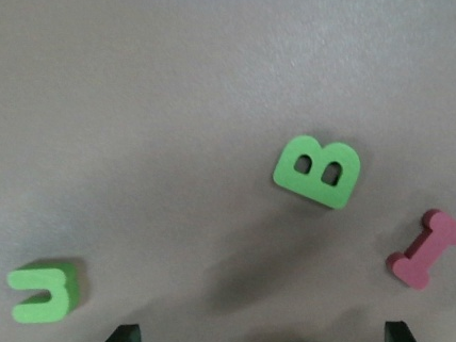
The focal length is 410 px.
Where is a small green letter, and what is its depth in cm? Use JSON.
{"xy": [308, 183], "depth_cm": 16.1}
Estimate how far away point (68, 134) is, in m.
0.165
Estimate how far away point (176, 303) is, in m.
0.175
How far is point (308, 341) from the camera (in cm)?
17.8
